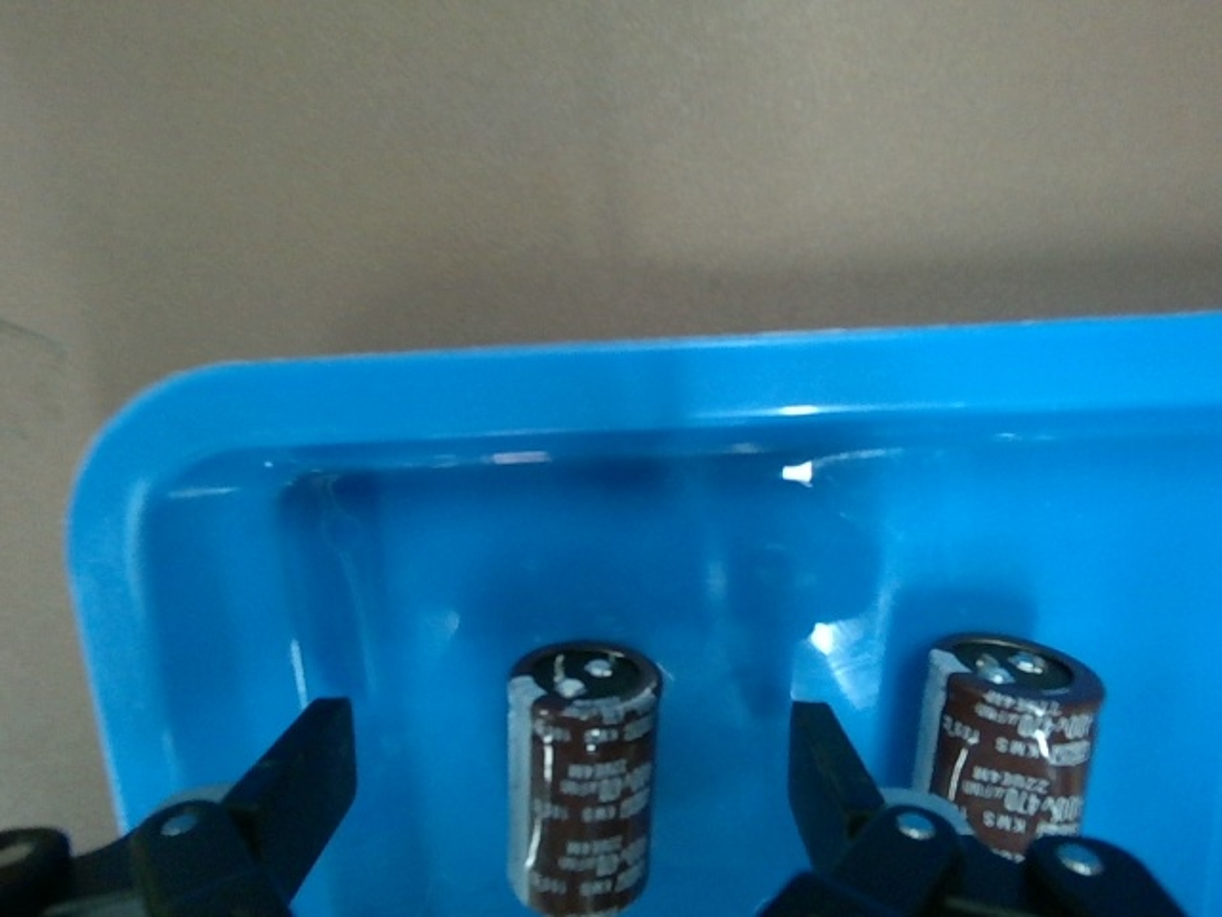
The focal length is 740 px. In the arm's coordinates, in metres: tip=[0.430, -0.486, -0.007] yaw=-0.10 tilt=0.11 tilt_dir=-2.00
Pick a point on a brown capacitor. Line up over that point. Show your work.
Brown capacitor: at (583, 774)
Spot straight below the gripper: (570, 746)
Error right in the image ≈ 0.006 m
Error up in the image ≈ 0.012 m (measured in the arm's xy plane; from this camera angle, the point appears below the landing spot)
Image right, in the arm's axes = (cos(yaw), sin(yaw)) = (cos(-0.10), sin(-0.10)) = (0.995, -0.100)
Image up, in the arm's axes = (-sin(yaw), cos(yaw)) = (0.100, 0.995)
Move = error right × image right + error up × image up = 0.006 × (0.995, -0.100) + 0.012 × (0.100, 0.995) = (0.007, 0.011) m
Target = tip + move = (0.430, -0.486) + (0.007, 0.011) = (0.437, -0.475) m
Distance to move = √(0.007² + 0.011²) = 0.013 m
Lined up before the move (within 0.02 m)? 0.013 < 0.02, so yes
